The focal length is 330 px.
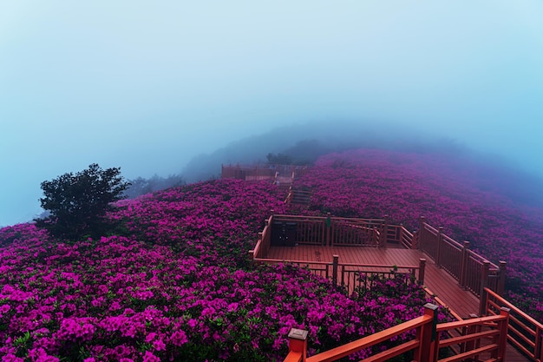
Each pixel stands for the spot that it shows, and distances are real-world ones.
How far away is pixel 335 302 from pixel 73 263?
561 centimetres

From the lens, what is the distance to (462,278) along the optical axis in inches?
326

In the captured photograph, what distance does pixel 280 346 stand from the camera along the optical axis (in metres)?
3.76

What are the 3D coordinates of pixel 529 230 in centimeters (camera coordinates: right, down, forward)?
(1280, 245, 1616)

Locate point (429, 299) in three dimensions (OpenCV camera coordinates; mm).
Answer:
(2921, 2176, 6012)

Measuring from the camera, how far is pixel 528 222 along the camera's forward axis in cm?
1761

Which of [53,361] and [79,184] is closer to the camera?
[53,361]

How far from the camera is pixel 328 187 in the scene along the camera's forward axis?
19828mm

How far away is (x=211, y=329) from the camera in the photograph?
13.1 feet

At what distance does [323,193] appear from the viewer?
18328 mm

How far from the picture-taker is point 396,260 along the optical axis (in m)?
10.4

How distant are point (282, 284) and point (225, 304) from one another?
1498mm

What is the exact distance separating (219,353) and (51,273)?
176 inches

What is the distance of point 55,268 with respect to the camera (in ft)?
22.0

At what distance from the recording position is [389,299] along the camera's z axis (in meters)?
5.80

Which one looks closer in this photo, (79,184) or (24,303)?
(24,303)

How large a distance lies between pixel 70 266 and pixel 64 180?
443 centimetres

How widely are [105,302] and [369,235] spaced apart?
927cm

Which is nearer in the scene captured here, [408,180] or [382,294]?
[382,294]

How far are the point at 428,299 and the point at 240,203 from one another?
815cm

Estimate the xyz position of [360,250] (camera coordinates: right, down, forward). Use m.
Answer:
(3.10, 2.42, 11.34)

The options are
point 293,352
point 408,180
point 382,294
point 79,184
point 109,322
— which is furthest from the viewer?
point 408,180

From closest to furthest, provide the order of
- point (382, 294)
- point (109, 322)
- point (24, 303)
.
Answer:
point (109, 322)
point (24, 303)
point (382, 294)
